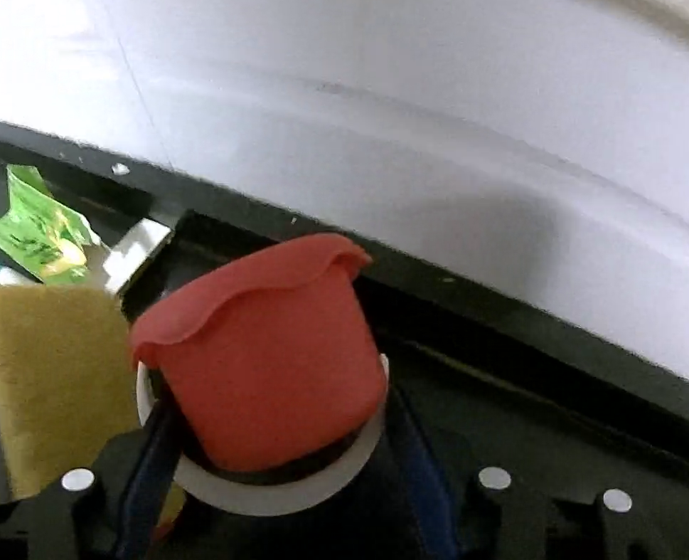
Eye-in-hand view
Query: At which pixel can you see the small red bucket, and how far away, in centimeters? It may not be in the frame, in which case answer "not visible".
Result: (271, 348), 9.7 cm
